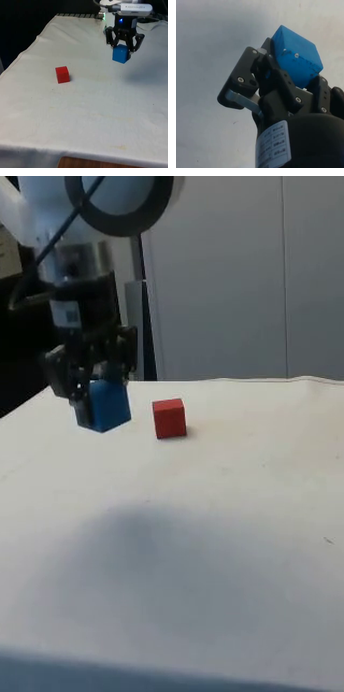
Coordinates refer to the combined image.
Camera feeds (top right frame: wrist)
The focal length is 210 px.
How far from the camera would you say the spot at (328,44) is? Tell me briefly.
Relative to the camera, the spot at (328,44) sits at a depth of 15.4 inches.
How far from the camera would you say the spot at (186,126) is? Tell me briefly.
Relative to the camera, the spot at (186,126) sits at a depth of 20.8 inches.
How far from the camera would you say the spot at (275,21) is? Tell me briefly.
Relative to the camera, the spot at (275,21) sits at a depth of 14.0 inches.
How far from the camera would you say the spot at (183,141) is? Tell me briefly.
Relative to the camera, the spot at (183,141) sits at a depth of 22.5 inches.
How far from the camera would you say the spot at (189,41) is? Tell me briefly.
Relative to the camera, the spot at (189,41) sits at a depth of 14.7 inches.
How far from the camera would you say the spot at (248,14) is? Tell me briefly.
Relative to the camera, the spot at (248,14) sits at a depth of 13.6 inches.
